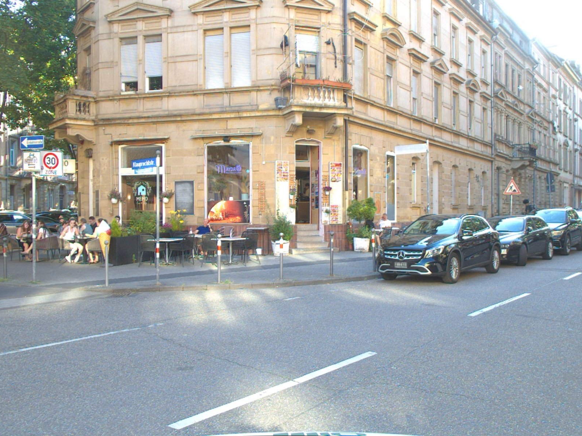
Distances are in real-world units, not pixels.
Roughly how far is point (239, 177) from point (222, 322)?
17.5 meters

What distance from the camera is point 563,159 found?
61.7 metres

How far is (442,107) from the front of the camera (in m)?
30.1

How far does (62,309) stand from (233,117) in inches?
445

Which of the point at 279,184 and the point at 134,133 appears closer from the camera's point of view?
the point at 279,184

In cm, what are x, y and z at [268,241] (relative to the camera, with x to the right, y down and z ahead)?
(-79, 76, 2018)

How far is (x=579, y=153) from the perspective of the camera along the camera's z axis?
234 ft

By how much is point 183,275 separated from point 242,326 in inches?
268

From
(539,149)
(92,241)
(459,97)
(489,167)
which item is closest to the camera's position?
(92,241)

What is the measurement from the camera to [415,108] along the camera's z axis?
27744mm

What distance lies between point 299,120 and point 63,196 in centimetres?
5258

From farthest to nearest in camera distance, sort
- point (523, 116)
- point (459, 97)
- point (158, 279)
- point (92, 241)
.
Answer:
point (523, 116) → point (459, 97) → point (92, 241) → point (158, 279)

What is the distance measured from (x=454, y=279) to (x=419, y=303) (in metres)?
3.36

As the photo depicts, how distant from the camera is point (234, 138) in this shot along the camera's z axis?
20.6 metres

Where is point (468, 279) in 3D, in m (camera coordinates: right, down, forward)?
(4.17, 1.39, 13.79)

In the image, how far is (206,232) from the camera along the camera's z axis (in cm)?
1979

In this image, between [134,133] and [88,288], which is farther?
[134,133]

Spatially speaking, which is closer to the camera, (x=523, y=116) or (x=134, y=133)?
(x=134, y=133)

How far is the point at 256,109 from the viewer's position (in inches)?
798

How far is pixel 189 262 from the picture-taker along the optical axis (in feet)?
59.0

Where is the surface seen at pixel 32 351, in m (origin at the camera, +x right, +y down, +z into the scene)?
(-3.01, 1.48, 6.83)

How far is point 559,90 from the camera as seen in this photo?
2357 inches

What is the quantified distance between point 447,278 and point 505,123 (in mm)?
30953
